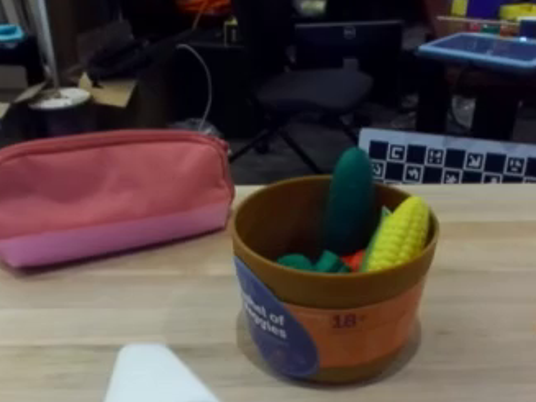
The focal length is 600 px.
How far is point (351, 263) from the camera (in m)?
0.441
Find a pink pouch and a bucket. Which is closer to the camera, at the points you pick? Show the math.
Pink pouch: at (86, 196), depth ≈ 54.6 cm
Bucket: at (330, 320), depth ≈ 37.9 cm
Depths: 37.9 < 54.6
Answer: bucket
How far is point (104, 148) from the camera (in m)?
0.551
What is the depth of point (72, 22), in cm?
347.6
